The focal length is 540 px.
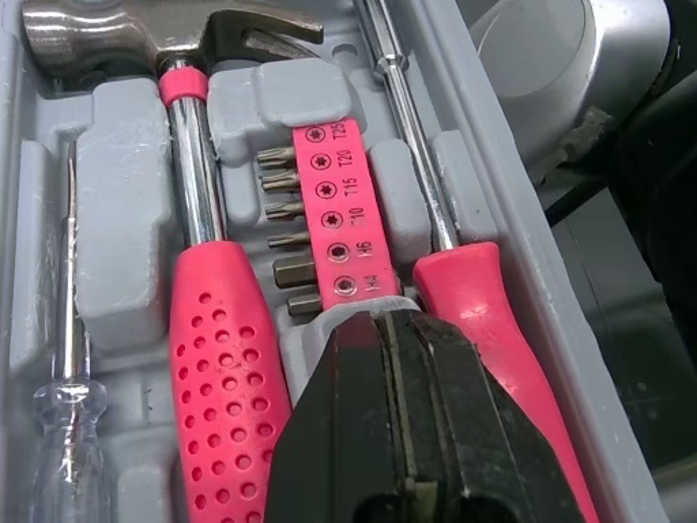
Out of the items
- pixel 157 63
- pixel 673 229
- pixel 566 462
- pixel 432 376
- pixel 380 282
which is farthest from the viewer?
pixel 673 229

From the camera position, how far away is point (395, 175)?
12.7 centimetres

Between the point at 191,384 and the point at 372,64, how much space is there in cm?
9.5

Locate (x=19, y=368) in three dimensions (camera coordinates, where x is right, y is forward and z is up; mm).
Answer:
(-63, 101, -20)

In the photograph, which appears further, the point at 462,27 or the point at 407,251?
the point at 462,27

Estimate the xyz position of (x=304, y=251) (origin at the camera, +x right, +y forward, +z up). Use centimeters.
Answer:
(-1.0, 12.1, 0.2)

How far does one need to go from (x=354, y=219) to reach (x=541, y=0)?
197 millimetres

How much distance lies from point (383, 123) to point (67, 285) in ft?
0.273

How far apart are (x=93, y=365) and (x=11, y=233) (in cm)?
3.2

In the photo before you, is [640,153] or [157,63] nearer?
[157,63]

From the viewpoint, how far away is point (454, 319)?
0.347 feet

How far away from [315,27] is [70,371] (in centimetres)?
10.2

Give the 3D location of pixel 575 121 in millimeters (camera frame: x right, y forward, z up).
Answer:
(102, 243, 63)

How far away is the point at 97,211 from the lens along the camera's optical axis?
116 millimetres

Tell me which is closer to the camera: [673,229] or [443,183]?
[443,183]

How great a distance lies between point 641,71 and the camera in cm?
23.2

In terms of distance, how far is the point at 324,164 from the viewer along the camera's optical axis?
12.5 cm

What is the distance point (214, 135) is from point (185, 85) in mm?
17

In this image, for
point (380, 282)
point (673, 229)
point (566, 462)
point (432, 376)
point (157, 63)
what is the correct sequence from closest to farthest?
point (432, 376) < point (566, 462) < point (380, 282) < point (157, 63) < point (673, 229)

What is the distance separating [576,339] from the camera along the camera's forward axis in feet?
0.343

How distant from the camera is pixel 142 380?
108 millimetres

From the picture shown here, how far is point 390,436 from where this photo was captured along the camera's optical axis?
0.197ft

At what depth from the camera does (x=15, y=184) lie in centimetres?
11.5
